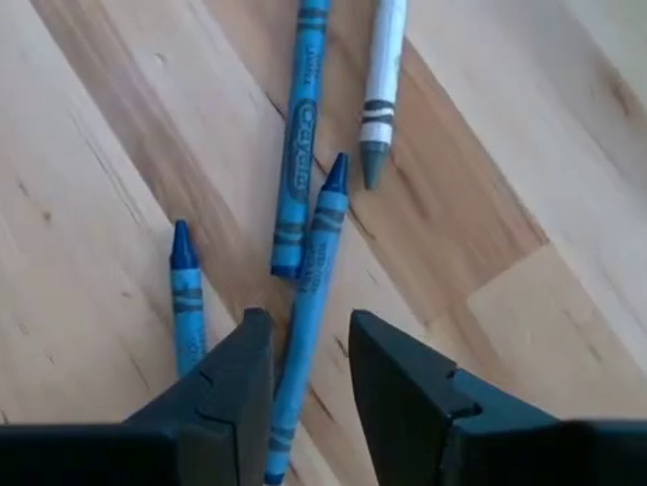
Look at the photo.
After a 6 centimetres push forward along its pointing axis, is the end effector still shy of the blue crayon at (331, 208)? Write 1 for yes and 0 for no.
0
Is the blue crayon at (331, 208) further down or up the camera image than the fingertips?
up
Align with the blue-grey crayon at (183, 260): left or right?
left
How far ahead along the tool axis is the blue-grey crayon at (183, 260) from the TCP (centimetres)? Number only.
2.4
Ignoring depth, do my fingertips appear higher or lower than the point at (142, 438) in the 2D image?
higher
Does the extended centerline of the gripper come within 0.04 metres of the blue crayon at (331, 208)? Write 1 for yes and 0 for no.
1
